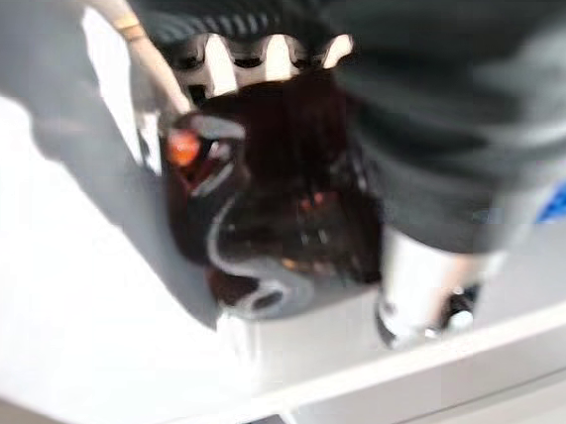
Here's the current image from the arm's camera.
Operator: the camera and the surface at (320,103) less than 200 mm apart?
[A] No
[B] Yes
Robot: [B] Yes
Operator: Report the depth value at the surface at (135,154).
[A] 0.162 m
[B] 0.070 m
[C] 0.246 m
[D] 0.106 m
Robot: [D] 0.106 m
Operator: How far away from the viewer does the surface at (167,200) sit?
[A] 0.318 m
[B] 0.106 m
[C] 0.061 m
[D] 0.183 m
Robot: [B] 0.106 m
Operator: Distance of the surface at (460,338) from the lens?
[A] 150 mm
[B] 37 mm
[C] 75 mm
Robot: [A] 150 mm
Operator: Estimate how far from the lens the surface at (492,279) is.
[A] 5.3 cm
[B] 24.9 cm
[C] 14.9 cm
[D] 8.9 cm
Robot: [C] 14.9 cm
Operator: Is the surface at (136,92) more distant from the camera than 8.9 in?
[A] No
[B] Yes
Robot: [A] No
